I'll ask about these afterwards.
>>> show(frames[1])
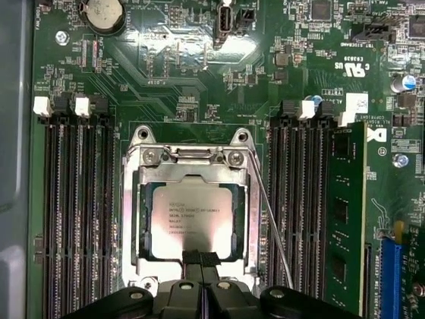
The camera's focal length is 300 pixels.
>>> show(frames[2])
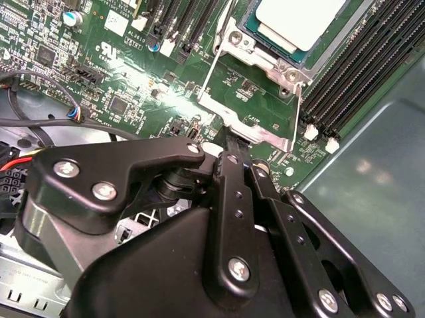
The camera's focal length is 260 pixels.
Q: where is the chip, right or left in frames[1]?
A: right
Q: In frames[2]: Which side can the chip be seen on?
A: left
